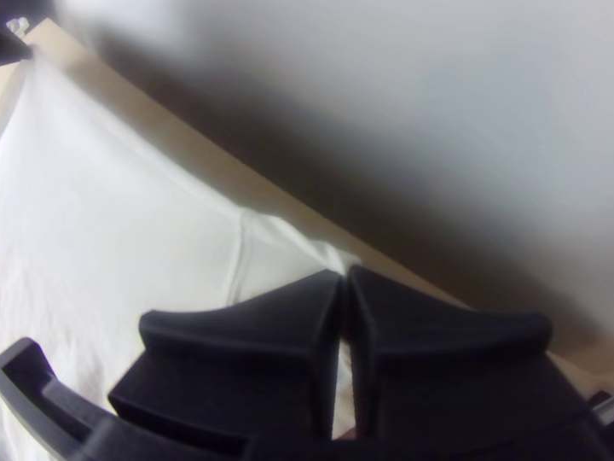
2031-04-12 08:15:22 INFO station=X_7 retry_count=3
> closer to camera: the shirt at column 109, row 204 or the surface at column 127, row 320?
surface at column 127, row 320
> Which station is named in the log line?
The station in the log line is X_7.
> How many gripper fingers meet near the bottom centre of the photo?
Two gripper fingers meet there.
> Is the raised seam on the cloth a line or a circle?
The raised seam forms a line.
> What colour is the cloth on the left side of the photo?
The cloth is white.
